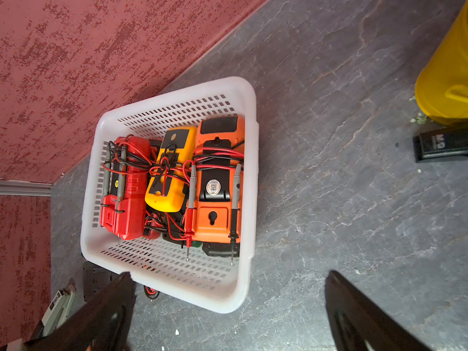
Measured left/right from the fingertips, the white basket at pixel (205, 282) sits 2.9 cm to the left.
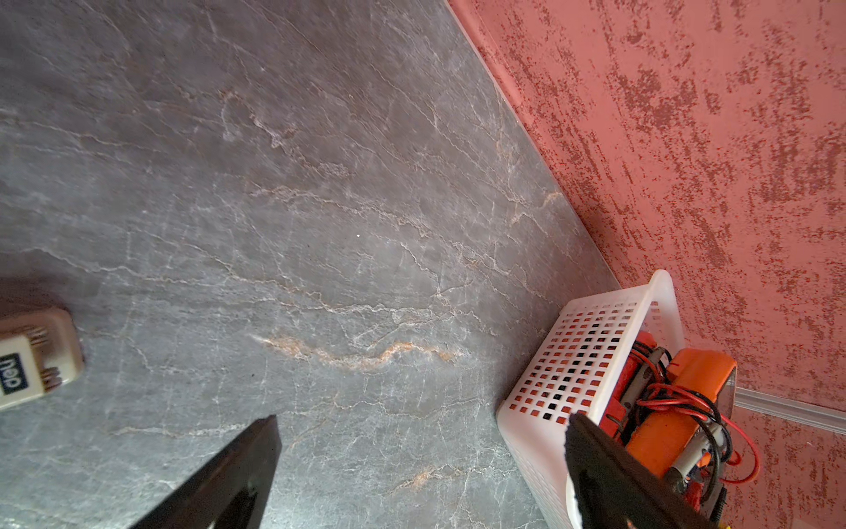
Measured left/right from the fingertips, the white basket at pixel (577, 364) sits 15.6 cm to the right.
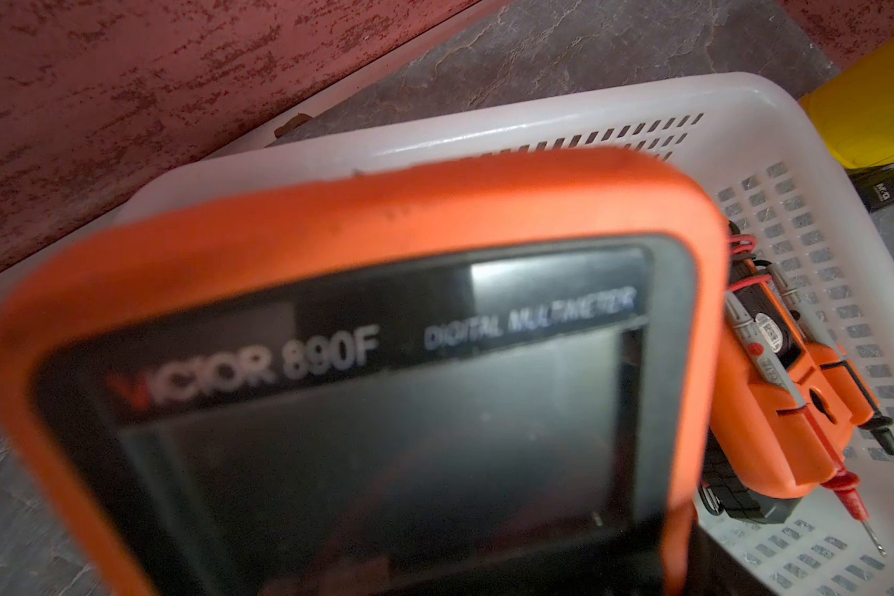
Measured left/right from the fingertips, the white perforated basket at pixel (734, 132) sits 17.6 cm to the right.
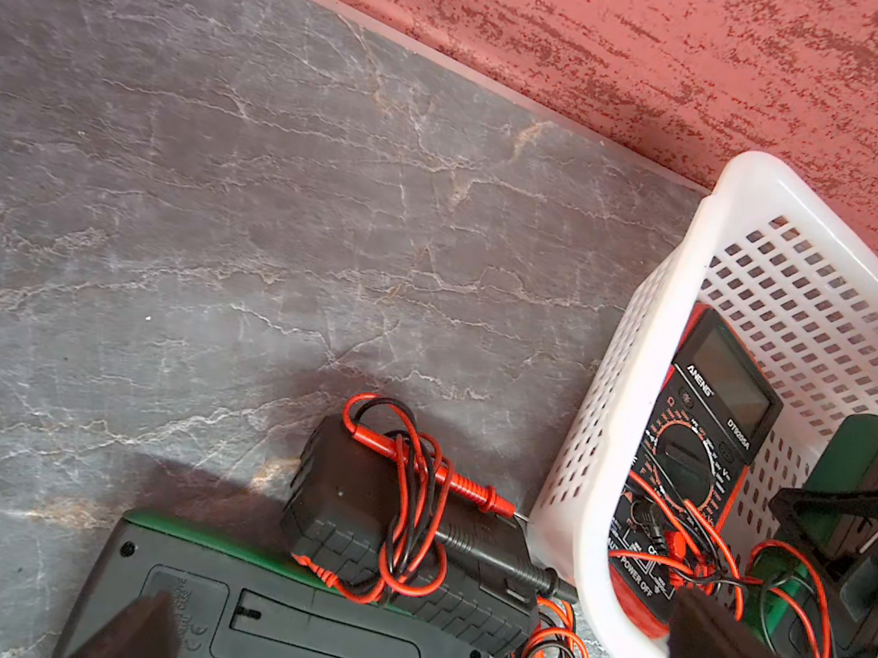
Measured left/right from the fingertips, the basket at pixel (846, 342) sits 27.4 cm to the right.
